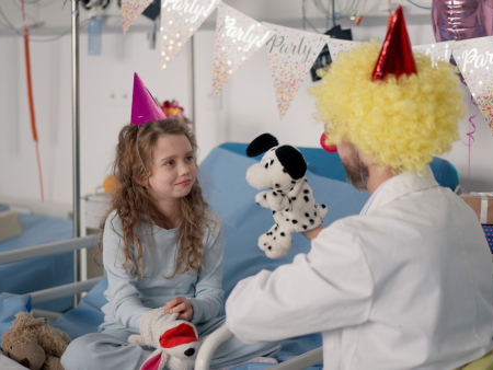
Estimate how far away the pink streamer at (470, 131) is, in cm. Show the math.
Edges: (473, 97), (466, 175)
Real size ≈ 25.6 cm
Size in pixels = √((473 - 466)² + (175 - 97)²) = 78 px
Focal length ≈ 730 px
Distance = focal length × real size / size in pixels = 730 × 25.6 / 78 = 239.6 cm
